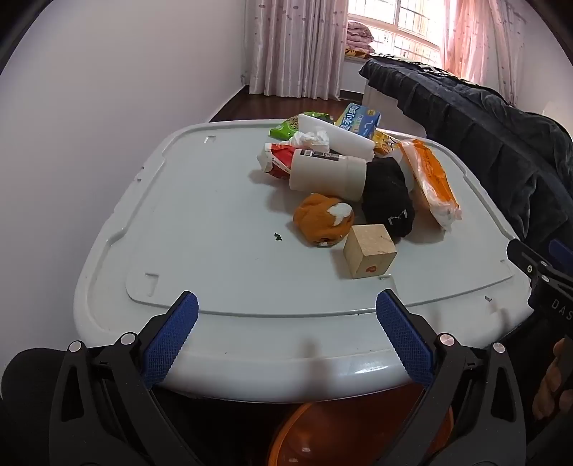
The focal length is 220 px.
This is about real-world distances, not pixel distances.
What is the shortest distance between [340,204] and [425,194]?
0.097m

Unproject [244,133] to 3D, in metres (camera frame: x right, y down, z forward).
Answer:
(-0.081, -0.186, 0.374)

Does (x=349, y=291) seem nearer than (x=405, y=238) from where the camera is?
Yes

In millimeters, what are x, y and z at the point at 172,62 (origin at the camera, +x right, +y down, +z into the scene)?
(-442, -650, 561)

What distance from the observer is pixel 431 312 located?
167mm

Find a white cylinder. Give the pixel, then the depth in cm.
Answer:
(327, 174), 21.0 cm

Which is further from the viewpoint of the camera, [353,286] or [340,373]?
[353,286]

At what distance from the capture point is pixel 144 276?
17.8 centimetres

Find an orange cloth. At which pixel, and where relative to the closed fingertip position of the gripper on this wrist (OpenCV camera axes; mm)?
[323, 219], offset (33, -48, 75)

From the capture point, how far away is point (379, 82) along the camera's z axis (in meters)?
0.855

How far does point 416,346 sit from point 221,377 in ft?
0.427

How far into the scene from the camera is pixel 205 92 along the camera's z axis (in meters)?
0.937

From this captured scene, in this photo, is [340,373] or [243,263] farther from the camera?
[243,263]

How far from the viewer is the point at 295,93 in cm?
163.4

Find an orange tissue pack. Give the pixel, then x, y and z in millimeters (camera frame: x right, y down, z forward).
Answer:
(431, 181), at (160, -58, 203)

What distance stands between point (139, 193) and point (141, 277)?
0.139 meters

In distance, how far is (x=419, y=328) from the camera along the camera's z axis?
0.228ft

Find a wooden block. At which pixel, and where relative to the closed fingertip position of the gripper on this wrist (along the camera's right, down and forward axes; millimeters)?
[370,255], offset (66, -17, 39)

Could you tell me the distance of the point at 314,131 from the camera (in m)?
0.263

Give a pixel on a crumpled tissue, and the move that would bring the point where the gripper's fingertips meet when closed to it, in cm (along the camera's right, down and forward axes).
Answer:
[310,138], offset (2.7, -14.8, 11.7)

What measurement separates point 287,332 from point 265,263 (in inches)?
2.65

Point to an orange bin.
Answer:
(358, 429)

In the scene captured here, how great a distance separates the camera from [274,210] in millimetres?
244
